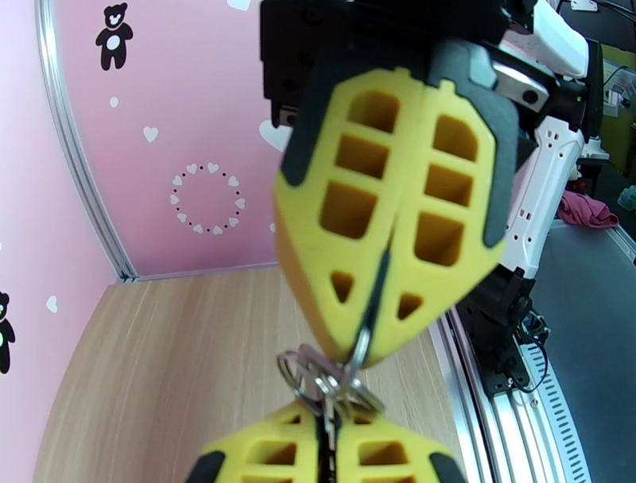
### How far from the camera would you say the point at [509, 390] is? Report lengths in centimetres.
37.1 cm

### What is the distance between the camera and the point at [443, 190]? Report lengths in centimetres.
7.3 cm

### By what amount is the point at [105, 69] deeper than the point at [290, 218]? Report lengths in centimetres.
41.5 cm

